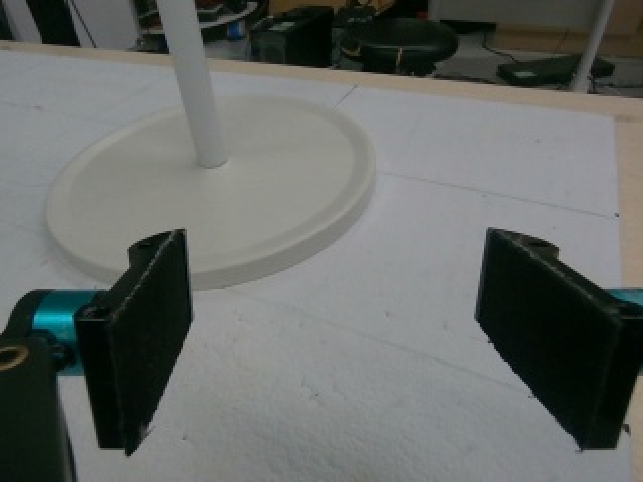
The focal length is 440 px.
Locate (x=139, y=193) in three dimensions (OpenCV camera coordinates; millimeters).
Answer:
(-108, -28, 252)

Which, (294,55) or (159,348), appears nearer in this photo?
(159,348)

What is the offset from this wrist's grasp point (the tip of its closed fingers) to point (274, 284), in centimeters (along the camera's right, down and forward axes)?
(-2.3, 1.4, 9.4)

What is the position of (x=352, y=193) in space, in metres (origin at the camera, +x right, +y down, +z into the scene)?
(0.016, -0.026, 0.241)

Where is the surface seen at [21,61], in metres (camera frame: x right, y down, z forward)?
(-0.382, -0.229, 0.524)

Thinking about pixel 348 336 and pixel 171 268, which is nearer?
pixel 171 268

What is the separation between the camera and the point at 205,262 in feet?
0.669

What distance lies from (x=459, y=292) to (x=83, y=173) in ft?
0.783

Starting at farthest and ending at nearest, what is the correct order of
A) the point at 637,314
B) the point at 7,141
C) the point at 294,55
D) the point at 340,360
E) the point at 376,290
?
the point at 294,55 → the point at 7,141 → the point at 376,290 → the point at 340,360 → the point at 637,314

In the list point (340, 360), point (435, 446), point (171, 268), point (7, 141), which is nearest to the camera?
point (171, 268)

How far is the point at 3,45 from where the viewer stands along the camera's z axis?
59.0cm

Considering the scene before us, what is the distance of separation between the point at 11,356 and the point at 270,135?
0.254m

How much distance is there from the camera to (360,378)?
0.167 m

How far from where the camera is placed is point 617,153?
0.303 meters

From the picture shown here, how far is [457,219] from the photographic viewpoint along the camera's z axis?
0.238 metres

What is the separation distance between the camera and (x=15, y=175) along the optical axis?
29.9cm

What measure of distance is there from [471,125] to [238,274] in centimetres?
21.0

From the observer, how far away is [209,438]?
150 mm

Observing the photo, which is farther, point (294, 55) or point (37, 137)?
point (294, 55)

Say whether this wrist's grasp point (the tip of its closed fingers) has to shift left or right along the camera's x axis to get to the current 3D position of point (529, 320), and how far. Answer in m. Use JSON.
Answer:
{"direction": "right", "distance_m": 0.040}

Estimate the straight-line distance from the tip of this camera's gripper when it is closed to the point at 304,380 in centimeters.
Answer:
7.2

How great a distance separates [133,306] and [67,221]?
195 mm

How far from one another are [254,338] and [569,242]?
15.9cm

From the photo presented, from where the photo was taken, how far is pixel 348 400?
0.160 metres

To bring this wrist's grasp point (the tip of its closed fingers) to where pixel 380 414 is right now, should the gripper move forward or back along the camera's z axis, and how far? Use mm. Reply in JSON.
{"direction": "forward", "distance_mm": 43}

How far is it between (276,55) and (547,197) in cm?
141.6

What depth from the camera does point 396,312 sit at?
191 mm
